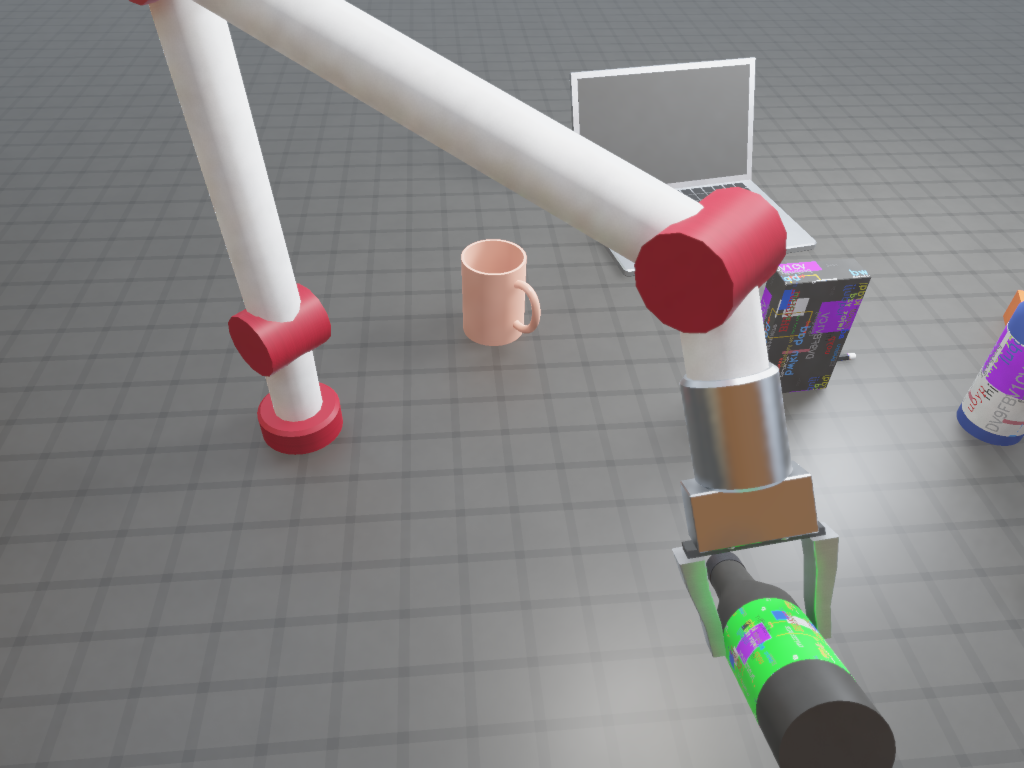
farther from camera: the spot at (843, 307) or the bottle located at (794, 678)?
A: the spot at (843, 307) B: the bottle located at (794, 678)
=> A: the spot at (843, 307)
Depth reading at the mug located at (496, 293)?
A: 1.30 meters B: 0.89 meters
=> B: 0.89 meters
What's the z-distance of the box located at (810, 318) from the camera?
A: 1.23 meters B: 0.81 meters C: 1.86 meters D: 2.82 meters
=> B: 0.81 meters
